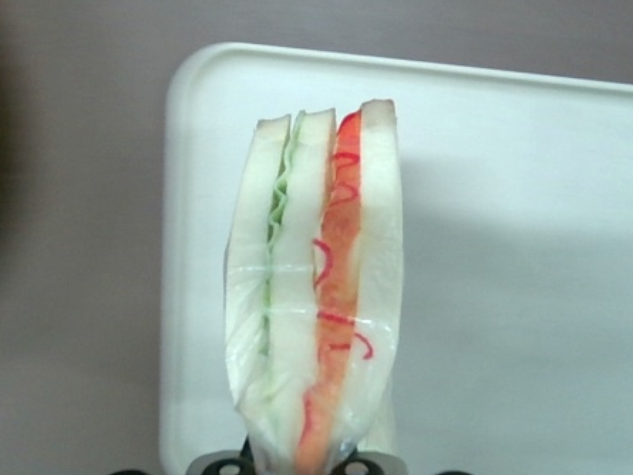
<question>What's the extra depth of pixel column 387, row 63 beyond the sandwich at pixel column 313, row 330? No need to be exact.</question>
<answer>147mm</answer>
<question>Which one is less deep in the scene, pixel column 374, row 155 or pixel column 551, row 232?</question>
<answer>Pixel column 374, row 155</answer>
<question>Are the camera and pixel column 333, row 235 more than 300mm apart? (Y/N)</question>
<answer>N</answer>
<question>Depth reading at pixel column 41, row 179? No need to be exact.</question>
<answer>320mm</answer>
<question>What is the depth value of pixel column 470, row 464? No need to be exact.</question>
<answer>317mm</answer>
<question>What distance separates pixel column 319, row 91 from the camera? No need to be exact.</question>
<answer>287mm</answer>
